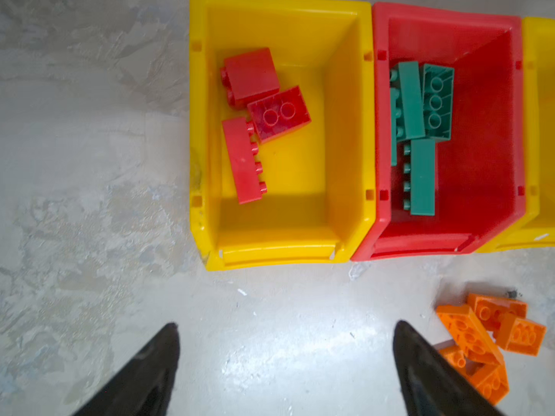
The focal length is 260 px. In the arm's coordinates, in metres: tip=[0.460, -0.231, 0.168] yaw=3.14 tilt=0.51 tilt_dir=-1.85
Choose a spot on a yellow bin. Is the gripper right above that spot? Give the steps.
Yellow bin: at (278, 255)
Where the gripper would land: (261, 257)
Error right in the picture: about 0.014 m
Error up in the picture: about 0.000 m
Picture right, in the arm's axes = (cos(yaw), sin(yaw)) = (cos(3.14), sin(3.14)) = (-1.000, 0.002)
Picture up, in the arm's axes = (-sin(yaw), cos(yaw)) = (-0.002, -1.000)
Move = error right * picture right + error up * picture up = 0.014 * (-1.000, 0.002) + 0.000 * (-0.002, -1.000) = (-0.014, 0.000) m
Target = tip + move = (0.460, -0.231) + (-0.014, 0.000) = (0.446, -0.231) m
Length of the move = sqrt((-0.014)^2 + 0.000^2) = 0.014 m
Lined up (within 0.02 m)? 0.014 < 0.02, so yes
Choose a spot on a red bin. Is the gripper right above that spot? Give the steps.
Red bin: at (410, 248)
Where the gripper would land: (261, 257)
Error right in the picture: about 0.132 m
Error up in the picture: about 0.001 m
Picture right, in the arm's axes = (cos(yaw), sin(yaw)) = (cos(3.14), sin(3.14)) = (-1.000, 0.002)
Picture up, in the arm's axes = (-sin(yaw), cos(yaw)) = (-0.002, -1.000)
Move = error right * picture right + error up * picture up = 0.132 * (-1.000, 0.002) + 0.001 * (-0.002, -1.000) = (-0.132, -0.001) m
Target = tip + move = (0.460, -0.231) + (-0.132, -0.001) = (0.328, -0.232) m
Length of the move = sqrt((-0.132)^2 + (-0.001)^2) = 0.132 m
Lined up (within 0.02 m)? 0.132 >= 0.02, so no
